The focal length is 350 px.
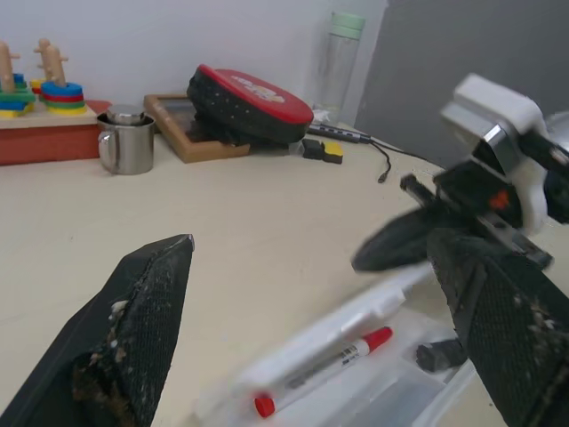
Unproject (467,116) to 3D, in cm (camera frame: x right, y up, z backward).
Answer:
(9.4, 5.1, -17.8)

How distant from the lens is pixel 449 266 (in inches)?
3.58

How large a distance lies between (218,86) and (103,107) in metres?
0.19

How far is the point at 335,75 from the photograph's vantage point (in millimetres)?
799

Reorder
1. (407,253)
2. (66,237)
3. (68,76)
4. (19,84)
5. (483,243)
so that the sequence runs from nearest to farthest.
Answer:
(483,243), (407,253), (66,237), (19,84), (68,76)

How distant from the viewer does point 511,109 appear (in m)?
0.17

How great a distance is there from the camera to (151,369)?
0.234 feet

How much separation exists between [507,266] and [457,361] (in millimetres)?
248

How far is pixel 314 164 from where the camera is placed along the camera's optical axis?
24.60 inches

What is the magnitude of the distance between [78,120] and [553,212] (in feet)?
1.75

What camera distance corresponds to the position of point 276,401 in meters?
0.23

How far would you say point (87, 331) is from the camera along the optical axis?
0.06 m

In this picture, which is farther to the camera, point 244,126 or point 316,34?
point 316,34

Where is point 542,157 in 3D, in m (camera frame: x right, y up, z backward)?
(0.120, 0.027, -0.161)

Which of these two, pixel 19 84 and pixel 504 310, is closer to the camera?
pixel 504 310

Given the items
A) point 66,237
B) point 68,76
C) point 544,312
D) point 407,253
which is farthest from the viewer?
point 68,76

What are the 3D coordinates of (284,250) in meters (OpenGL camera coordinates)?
(0.001, -0.039, -0.390)

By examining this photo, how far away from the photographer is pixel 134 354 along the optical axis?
64 mm

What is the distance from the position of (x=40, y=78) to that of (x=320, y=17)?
1.904 feet

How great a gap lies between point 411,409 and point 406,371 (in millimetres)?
32

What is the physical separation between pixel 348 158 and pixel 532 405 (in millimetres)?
638

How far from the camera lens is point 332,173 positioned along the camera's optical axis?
1.988 ft

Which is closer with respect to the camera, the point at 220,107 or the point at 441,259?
the point at 441,259
